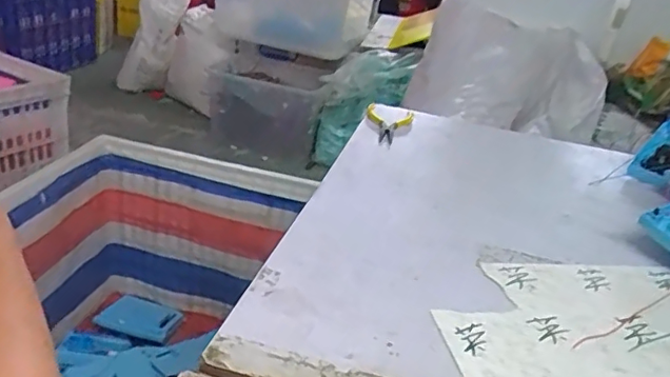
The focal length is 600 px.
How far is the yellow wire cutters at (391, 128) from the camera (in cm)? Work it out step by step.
Edges: (366, 109), (413, 120)
Real size ≈ 6.4 cm
Size in the image = √((413 − 366)² + (120 − 109)²) = 48 px
Depth = focal length × real size ÷ size in the image = 600 × 6.4 ÷ 48 = 80.0 cm
